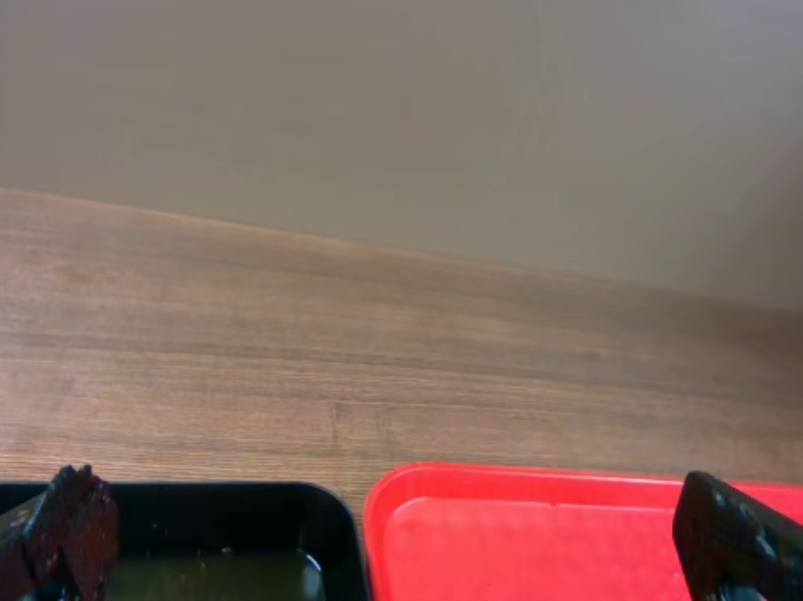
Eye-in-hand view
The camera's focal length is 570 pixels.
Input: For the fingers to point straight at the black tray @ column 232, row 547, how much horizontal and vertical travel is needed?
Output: 7.6 centimeters left, 14.9 centimeters down
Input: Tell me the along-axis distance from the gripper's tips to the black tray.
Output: 11.8 centimeters
